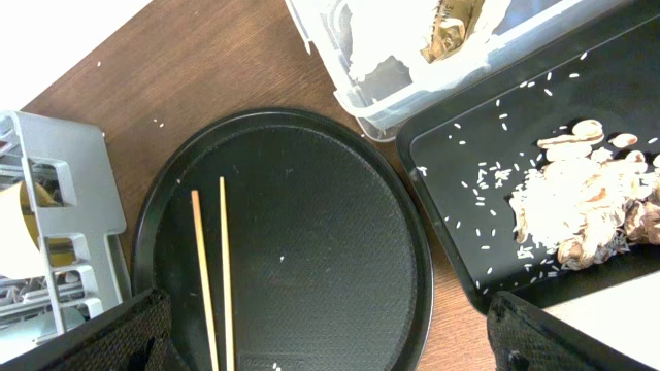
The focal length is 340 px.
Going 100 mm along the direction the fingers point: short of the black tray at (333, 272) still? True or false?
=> true
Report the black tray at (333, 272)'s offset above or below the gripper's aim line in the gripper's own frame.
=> down: 159 mm
